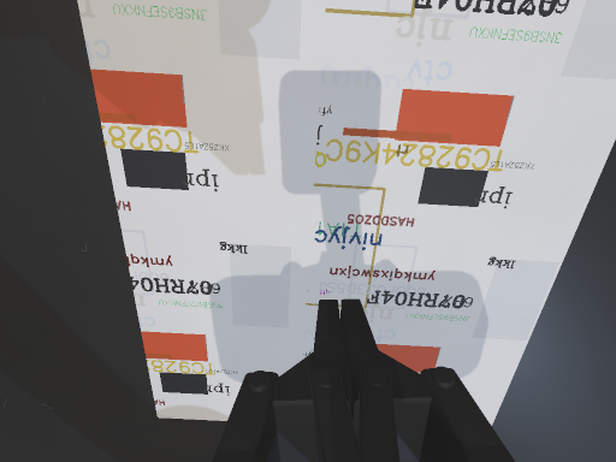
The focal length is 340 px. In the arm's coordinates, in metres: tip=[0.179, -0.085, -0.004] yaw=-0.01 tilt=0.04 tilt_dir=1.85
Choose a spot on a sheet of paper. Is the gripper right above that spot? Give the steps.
Sheet of paper: pixel (347, 176)
Where the gripper would land: (330, 245)
Error right in the image ≈ 0.007 m
Error up in the image ≈ 0.033 m
Image right, in the arm's axes = (cos(yaw), sin(yaw)) = (cos(-0.01), sin(-0.01)) = (1.000, -0.010)
Image up, in the arm's axes = (-sin(yaw), cos(yaw)) = (0.010, 1.000)
Move = error right * image right + error up * image up = 0.007 * (1.000, -0.010) + 0.033 * (0.010, 1.000) = (0.007, 0.033) m
New position = tip + move = (0.179, -0.085) + (0.007, 0.033) = (0.186, -0.052) m
Length of the move = sqrt(0.007^2 + 0.033^2) = 0.034 m
Lined up (within 0.02 m)? 0.034 >= 0.02, so no
